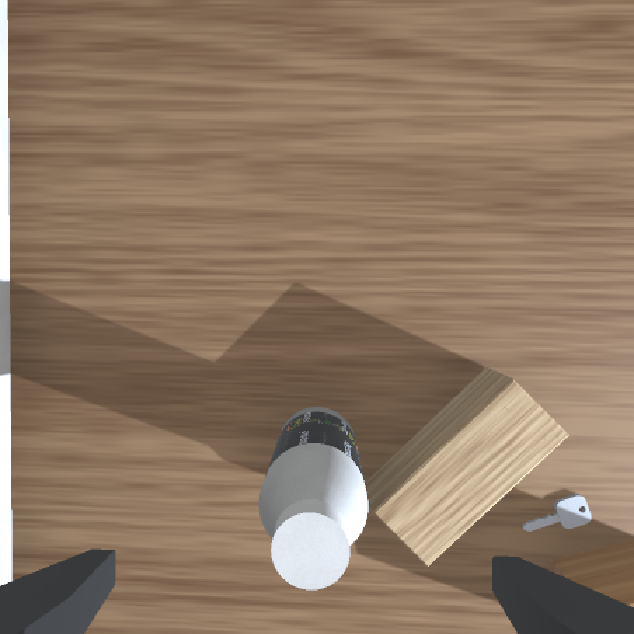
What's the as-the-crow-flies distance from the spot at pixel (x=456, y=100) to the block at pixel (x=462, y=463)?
A string stretched from the spot at pixel (x=456, y=100) to the block at pixel (x=462, y=463) would measure 8.7in.

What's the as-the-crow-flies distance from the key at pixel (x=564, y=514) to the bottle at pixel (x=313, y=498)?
A string stretched from the key at pixel (x=564, y=514) to the bottle at pixel (x=313, y=498) would measure 8.1in.

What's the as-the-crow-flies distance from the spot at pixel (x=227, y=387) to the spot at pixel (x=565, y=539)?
A string stretched from the spot at pixel (x=227, y=387) to the spot at pixel (x=565, y=539) would measure 9.4in.

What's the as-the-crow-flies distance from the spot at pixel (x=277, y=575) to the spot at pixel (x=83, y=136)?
A string stretched from the spot at pixel (x=277, y=575) to the spot at pixel (x=83, y=136) would measure 12.4in.

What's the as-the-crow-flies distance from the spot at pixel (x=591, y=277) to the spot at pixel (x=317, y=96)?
A string stretched from the spot at pixel (x=591, y=277) to the spot at pixel (x=317, y=96) would measure 8.1in.

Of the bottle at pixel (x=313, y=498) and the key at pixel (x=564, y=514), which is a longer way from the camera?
In terms of distance to the camera, between the bottle at pixel (x=313, y=498) and the key at pixel (x=564, y=514) the larger belongs to the key.

